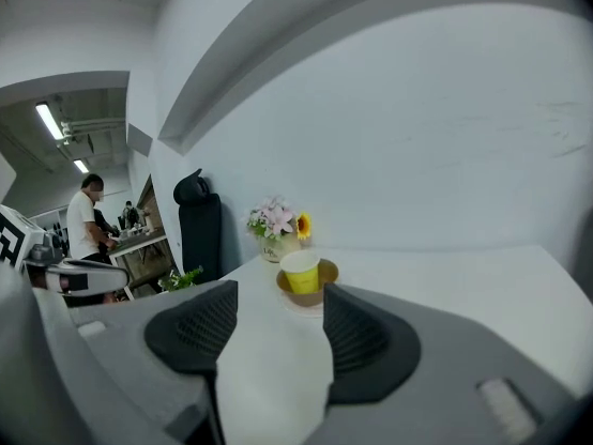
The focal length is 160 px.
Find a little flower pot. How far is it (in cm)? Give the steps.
Position in the image: (273, 250)
Edges: (260, 251), (300, 245)
Span in the image = sqrt((300 - 260)^2 + (251 - 245)^2) = 40 px
Physical span: about 12.4 cm
Depth = focal length * physical span / span in the image = 160 * 12.4 / 40 = 49.6 cm
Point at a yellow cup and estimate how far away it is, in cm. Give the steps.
Position in the image: (306, 281)
Edges: (285, 272), (317, 272)
Span in the image = 317 - 285 = 32 px
Physical span: about 5.6 cm
Depth = focal length * physical span / span in the image = 160 * 5.6 / 32 = 28.0 cm
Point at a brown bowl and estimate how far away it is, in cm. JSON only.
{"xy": [328, 272], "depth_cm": 29.3}
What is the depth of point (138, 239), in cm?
159.8
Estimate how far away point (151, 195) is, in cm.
212.5
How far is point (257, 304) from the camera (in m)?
0.300
